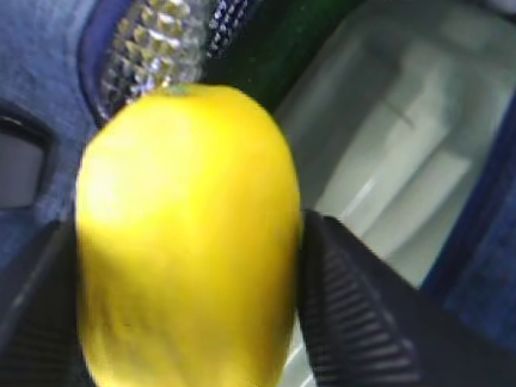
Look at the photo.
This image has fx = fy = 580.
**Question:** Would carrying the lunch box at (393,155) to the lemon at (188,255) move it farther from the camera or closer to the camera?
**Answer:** closer

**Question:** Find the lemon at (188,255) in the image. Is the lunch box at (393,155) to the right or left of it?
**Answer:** right

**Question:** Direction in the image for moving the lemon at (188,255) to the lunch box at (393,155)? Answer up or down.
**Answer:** up

